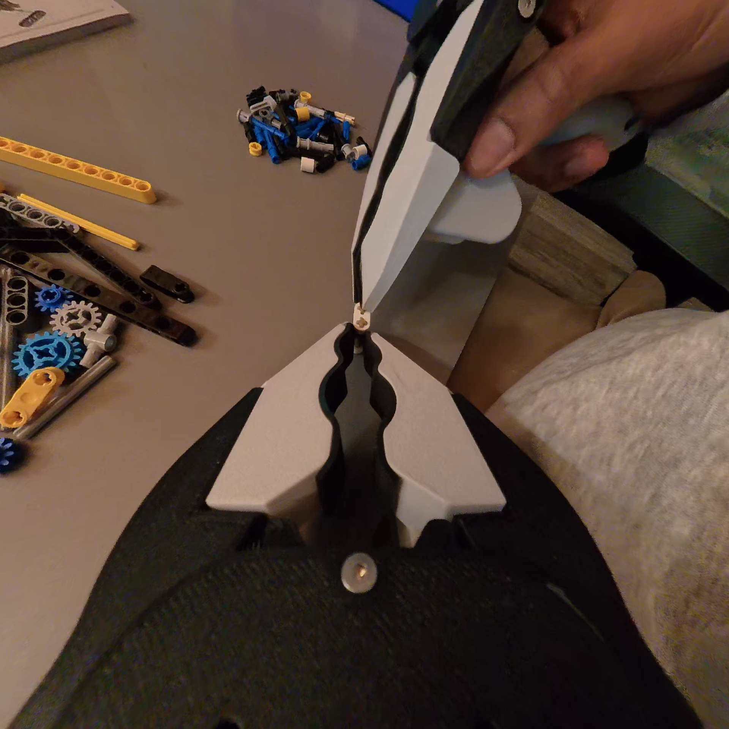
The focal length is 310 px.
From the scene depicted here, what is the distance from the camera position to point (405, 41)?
0.28m

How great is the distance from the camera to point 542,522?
0.202 ft

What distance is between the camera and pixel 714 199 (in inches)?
72.60

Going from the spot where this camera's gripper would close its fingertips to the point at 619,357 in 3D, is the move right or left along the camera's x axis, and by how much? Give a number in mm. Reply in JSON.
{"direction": "right", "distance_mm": 110}

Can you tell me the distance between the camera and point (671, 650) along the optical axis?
0.09 m

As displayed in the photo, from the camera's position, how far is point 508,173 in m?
0.12

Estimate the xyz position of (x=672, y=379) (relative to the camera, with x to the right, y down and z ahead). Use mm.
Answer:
(115, 6, 115)

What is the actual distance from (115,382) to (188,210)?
0.10 meters

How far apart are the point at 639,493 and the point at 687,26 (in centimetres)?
15.1

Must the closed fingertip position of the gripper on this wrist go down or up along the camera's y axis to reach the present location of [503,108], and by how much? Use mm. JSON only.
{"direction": "up", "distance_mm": 71}

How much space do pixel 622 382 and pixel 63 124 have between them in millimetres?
307

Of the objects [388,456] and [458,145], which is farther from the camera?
[458,145]

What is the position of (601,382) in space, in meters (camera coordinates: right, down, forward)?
(0.099, 0.008, 0.128)

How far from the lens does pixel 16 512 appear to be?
0.11m

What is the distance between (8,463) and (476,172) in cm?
19.6

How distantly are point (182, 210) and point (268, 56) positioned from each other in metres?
0.17

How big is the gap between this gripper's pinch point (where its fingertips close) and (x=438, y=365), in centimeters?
4.5

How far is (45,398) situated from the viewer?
0.11m

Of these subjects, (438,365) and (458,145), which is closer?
(458,145)

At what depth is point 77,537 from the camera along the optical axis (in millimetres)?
108

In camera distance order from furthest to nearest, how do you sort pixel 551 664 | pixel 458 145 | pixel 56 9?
pixel 56 9 → pixel 458 145 → pixel 551 664

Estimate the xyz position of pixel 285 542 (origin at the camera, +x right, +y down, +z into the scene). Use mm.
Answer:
(-15, 33, 57)

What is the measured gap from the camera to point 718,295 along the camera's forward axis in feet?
0.83

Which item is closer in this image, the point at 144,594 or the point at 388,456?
the point at 144,594

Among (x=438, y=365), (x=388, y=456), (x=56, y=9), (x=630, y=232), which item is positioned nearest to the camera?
(x=388, y=456)

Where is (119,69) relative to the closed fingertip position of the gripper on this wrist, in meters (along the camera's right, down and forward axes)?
(-0.154, -0.171, 0.040)

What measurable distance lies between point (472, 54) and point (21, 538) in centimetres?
21.0
